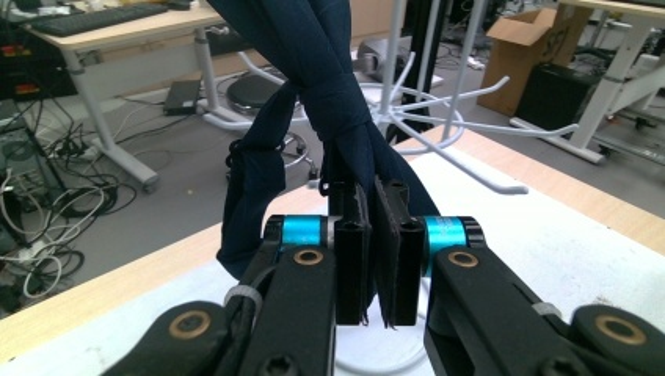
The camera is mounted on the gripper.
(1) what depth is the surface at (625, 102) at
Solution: Around 164 cm.
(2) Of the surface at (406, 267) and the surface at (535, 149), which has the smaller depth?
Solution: Going with the surface at (406, 267).
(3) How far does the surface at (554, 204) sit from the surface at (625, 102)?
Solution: Around 168 cm, point to point.
